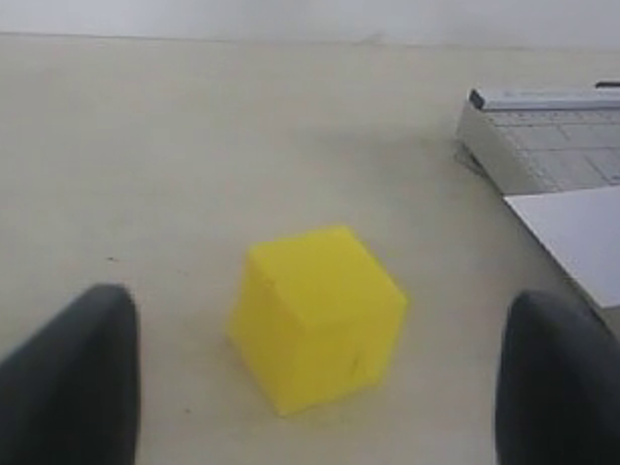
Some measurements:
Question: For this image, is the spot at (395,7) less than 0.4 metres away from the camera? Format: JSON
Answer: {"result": false}

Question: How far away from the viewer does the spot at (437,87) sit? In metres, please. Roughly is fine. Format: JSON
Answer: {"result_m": 0.78}

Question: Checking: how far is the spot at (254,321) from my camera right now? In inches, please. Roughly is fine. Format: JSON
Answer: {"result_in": 19}

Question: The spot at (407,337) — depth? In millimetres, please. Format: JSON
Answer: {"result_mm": 553}

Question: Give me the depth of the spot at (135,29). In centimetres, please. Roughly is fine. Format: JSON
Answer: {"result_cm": 75}

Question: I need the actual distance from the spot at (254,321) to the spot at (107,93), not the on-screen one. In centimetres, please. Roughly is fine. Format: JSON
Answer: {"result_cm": 27}

